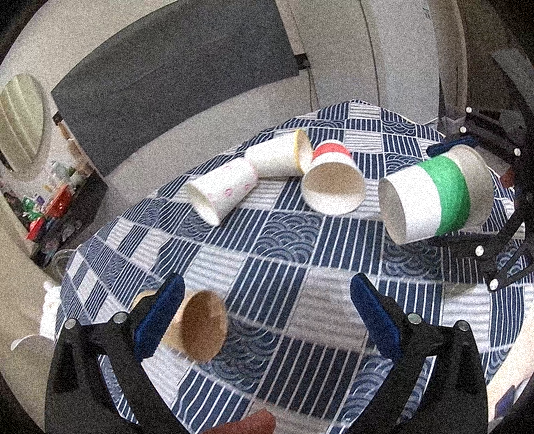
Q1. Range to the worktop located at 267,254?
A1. 9.2 inches

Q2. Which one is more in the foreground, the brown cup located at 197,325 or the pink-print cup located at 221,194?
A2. the brown cup

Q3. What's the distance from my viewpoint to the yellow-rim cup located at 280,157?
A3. 10.7 inches

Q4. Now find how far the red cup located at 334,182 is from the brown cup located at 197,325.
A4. 8.8 inches

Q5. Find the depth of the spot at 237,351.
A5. 6.6 inches

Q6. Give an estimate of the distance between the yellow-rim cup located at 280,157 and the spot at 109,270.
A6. 14.6 inches

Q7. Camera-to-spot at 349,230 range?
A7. 8.7 inches

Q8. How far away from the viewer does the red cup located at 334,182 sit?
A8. 9.0 inches

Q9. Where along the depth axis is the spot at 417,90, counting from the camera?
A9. 21.3 inches

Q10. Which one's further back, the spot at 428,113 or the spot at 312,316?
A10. the spot at 428,113

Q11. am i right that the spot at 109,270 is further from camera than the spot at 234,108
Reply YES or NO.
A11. NO

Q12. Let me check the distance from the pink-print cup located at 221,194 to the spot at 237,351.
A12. 7.2 inches

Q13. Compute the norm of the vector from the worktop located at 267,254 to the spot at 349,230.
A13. 3.9 inches

